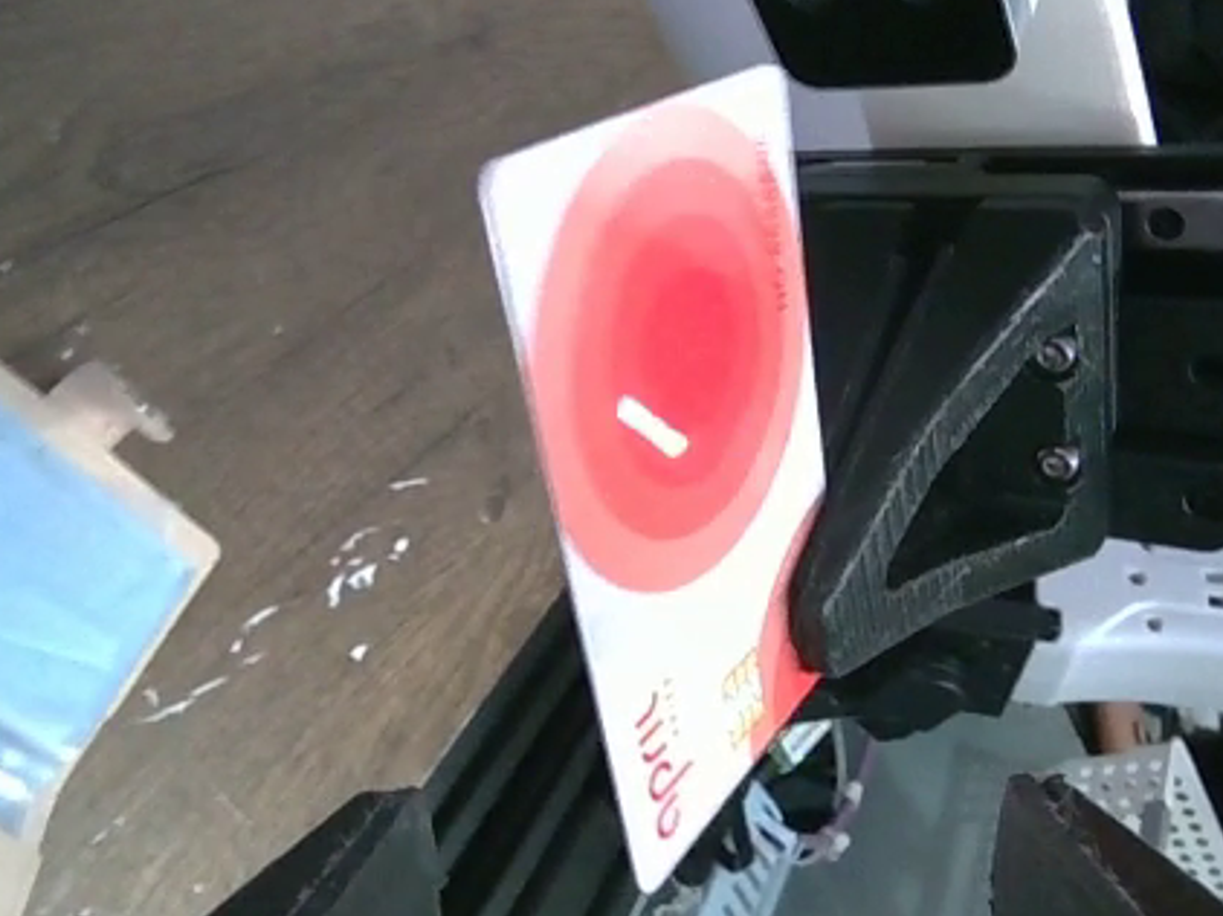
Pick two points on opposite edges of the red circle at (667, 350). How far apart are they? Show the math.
Physical size ≈ 5.2 cm
Endpoints: (621, 583), (715, 114)
Apparent size = √((715 − 621)² + (583 − 114)²) = 478 px
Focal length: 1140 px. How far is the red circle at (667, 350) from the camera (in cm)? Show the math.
Distance = focal length × physical size ÷ apparent size = 1140 × 5.2 ÷ 478 = 12.4 cm
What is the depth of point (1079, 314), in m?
0.176
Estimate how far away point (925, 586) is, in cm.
16.9
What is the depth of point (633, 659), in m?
0.123
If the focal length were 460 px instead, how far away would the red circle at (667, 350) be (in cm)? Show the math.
Distance = focal length × physical size ÷ apparent size = 460 × 5.2 ÷ 478 = 5.0 cm
